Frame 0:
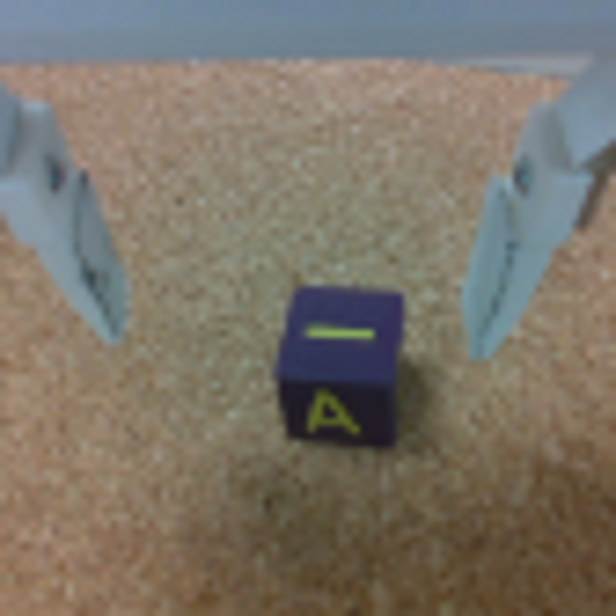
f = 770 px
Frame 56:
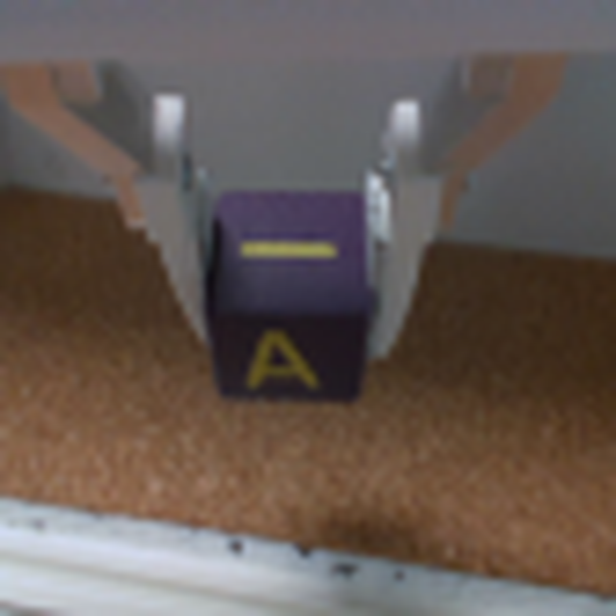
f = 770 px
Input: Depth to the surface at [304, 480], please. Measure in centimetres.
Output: 25.6
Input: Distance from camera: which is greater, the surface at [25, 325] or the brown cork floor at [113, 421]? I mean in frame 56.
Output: surface at [25, 325]
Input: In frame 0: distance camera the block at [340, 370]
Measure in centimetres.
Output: 21.3
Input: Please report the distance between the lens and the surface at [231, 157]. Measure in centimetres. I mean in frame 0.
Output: 32.2
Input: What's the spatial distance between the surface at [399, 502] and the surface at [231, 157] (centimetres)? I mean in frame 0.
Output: 16.6
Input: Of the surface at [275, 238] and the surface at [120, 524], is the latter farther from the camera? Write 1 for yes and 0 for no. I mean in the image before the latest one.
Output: 0
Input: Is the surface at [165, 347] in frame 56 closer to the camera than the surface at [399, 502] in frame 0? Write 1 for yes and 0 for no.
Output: 0
